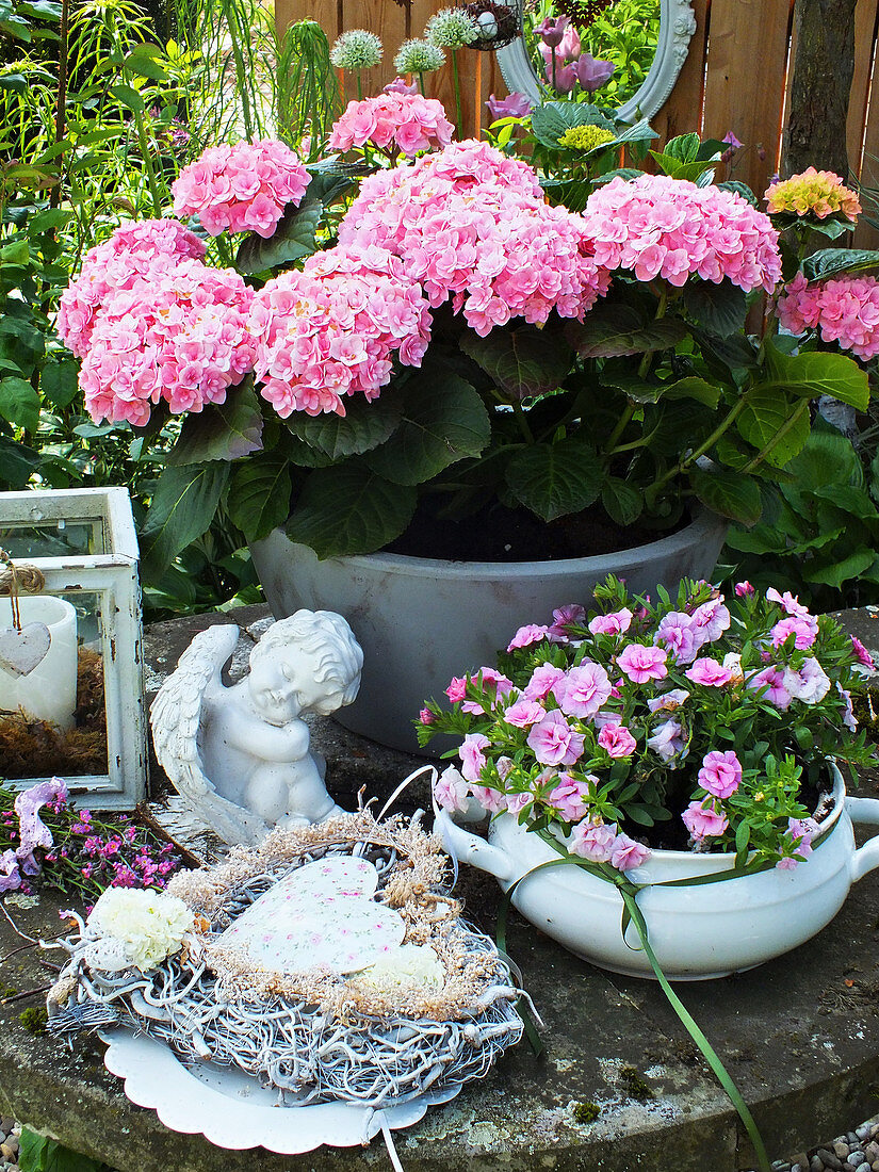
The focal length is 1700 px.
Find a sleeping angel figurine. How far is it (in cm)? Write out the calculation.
Pixel: (256, 723)
Edge pixels: (204, 821), (316, 611)
Size in the image = √((316 − 204)² + (821 − 611)²) = 238 px
True size ≈ 17.5 cm
Distance from the camera = focal length × true size / size in the image = 1700 × 17.5 / 238 = 125.0 cm
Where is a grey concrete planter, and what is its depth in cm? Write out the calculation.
Pixel: (453, 609)
Edge pixels: (277, 617), (716, 557)
Size in the image = √((716 − 277)² + (617 − 557)²) = 443 px
True size ≈ 34.7 cm
Distance from the camera = focal length × true size / size in the image = 1700 × 34.7 / 443 = 133.2 cm
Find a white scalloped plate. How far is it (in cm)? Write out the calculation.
Pixel: (244, 1102)
Edge pixels: (107, 1067), (409, 1126)
Size in the image = √((409 − 107)² + (1126 − 1067)²) = 308 px
True size ≈ 18.9 cm
Distance from the camera = focal length × true size / size in the image = 1700 × 18.9 / 308 = 104.3 cm
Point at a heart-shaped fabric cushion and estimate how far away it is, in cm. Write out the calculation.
Pixel: (319, 921)
Edge pixels: (218, 941), (391, 909)
Size in the image = √((391 − 218)² + (941 − 909)²) = 176 px
True size ≈ 11.7 cm
Distance from the camera = focal length × true size / size in the image = 1700 × 11.7 / 176 = 113.0 cm
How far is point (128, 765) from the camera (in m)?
1.297
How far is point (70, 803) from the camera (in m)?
1.277
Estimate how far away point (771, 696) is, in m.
1.149
